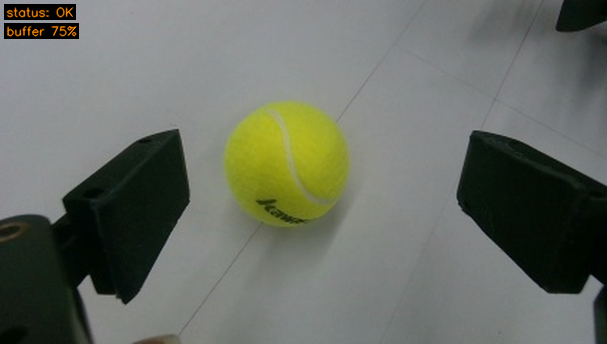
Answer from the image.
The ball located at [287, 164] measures 0.061 m across.
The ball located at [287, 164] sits 0.140 m from the camera.
